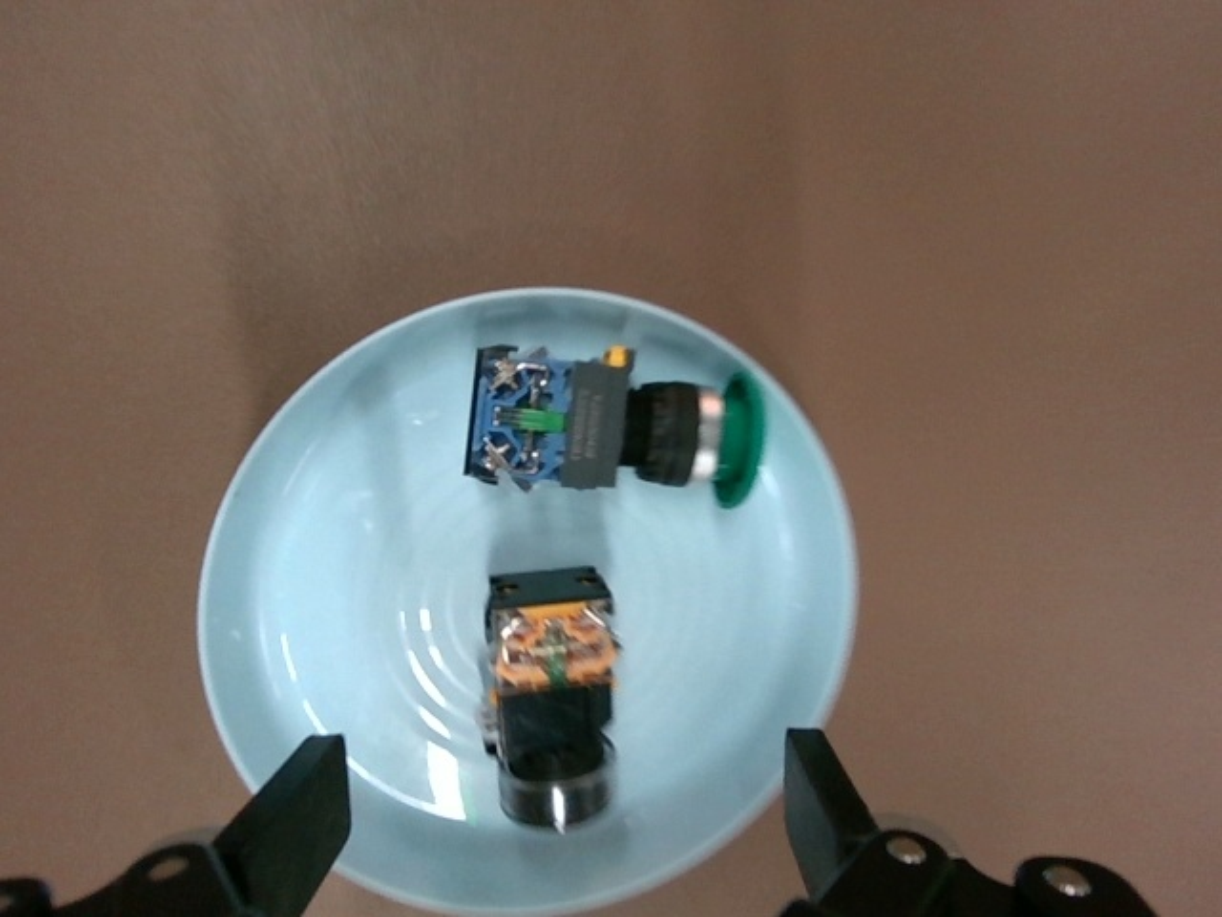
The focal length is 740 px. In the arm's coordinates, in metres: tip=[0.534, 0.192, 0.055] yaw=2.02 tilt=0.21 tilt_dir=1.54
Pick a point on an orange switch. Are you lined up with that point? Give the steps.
Orange switch: at (550, 690)
Going straight down, the gripper lands at: (552, 671)
Offset right in the picture ≈ -0.001 m
Offset up in the picture ≈ -0.006 m
Picture right, in the arm's axes = (cos(yaw), sin(yaw)) = (cos(2.02), sin(2.02)) = (-0.434, 0.901)
Picture up, in the arm's axes = (-sin(yaw), cos(yaw)) = (-0.901, -0.434)
Move = offset right × picture right + offset up × picture up = -0.001 × (-0.434, 0.901) + (-0.006) × (-0.901, -0.434) = (0.006, 0.002) m
Target = tip + move = (0.534, 0.192) + (0.006, 0.002) = (0.540, 0.194) m
Length of the move = √(0.006² + 0.002²) = 0.006 m
Lined up (within 0.02 m)? 0.006 < 0.02, so yes
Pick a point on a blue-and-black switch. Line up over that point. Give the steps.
Blue-and-black switch: at (608, 426)
Going straight down, the gripper lands at: (552, 671)
Offset right in the picture ≈ 0.016 m
Offset up in the picture ≈ 0.066 m
Picture right, in the arm's axes = (cos(yaw), sin(yaw)) = (cos(2.02), sin(2.02)) = (-0.434, 0.901)
Picture up, in the arm's axes = (-sin(yaw), cos(yaw)) = (-0.901, -0.434)
Move = offset right × picture right + offset up × picture up = 0.016 × (-0.434, 0.901) + 0.066 × (-0.901, -0.434) = (-0.066, -0.014) m
Target = tip + move = (0.534, 0.192) + (-0.066, -0.014) = (0.468, 0.178) m
Length of the move = √((-0.066)² + (-0.014)²) = 0.067 m
Lined up before moving (within 0.02 m)? 0.067 ≥ 0.02, so no
